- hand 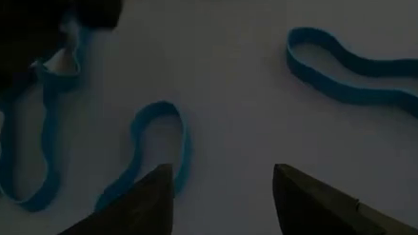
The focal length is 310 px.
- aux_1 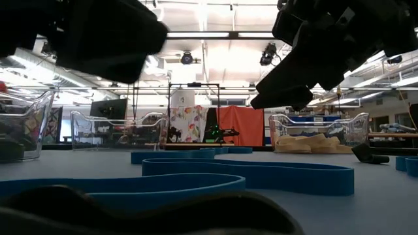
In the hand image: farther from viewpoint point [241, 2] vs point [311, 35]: point [241, 2]
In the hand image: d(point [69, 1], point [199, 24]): 14 cm
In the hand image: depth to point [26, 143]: 25 cm
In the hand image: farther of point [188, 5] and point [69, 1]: point [188, 5]
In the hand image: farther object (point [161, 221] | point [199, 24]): point [199, 24]
